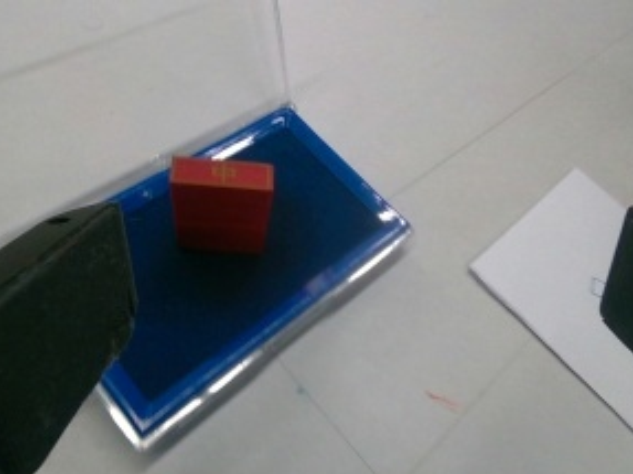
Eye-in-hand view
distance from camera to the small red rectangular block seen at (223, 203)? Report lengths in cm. 15.9
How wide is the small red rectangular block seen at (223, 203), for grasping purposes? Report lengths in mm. 33
